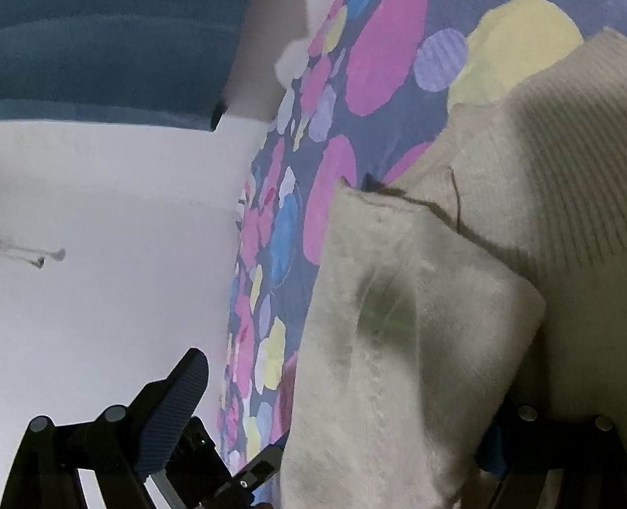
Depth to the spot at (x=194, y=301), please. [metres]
About 1.117m
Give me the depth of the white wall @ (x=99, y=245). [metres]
About 1.029m
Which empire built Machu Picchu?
The Inca Empire
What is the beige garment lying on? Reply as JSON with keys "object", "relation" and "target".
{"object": "beige garment", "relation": "on", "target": "spotted fabric"}
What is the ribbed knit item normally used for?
Wearing to keep warm
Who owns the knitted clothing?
The photo can't show who owns it.
